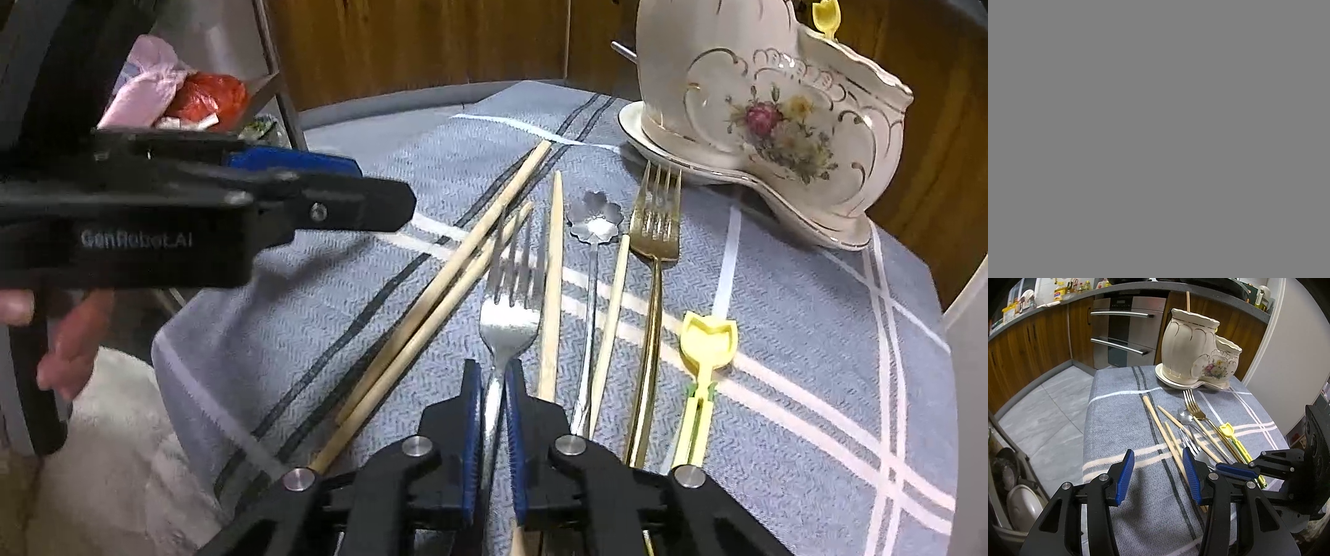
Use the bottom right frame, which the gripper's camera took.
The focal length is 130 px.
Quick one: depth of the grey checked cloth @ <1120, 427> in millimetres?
178 mm

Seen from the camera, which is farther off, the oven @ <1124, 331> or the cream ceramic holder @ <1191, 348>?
the oven

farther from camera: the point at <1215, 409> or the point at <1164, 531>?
the point at <1215, 409>

